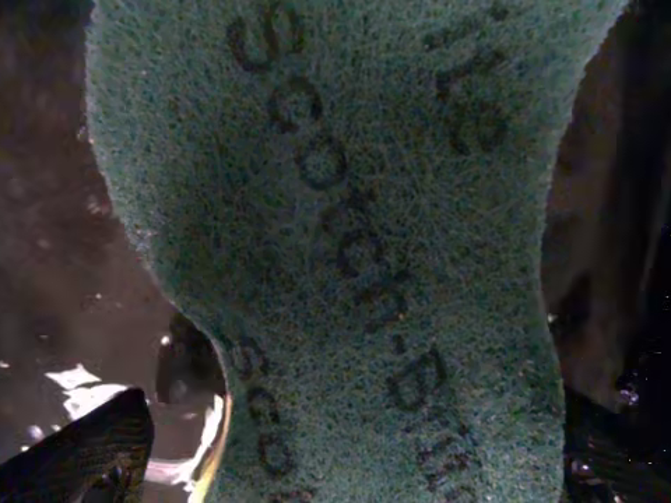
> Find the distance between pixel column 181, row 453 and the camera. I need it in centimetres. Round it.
~11 cm
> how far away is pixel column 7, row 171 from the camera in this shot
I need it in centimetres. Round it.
~10 cm
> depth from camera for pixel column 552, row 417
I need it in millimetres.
~79 mm
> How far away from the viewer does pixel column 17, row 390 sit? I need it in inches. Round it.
~4 in
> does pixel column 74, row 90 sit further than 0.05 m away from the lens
Yes
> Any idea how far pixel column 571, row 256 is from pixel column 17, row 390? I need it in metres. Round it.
~0.13 m
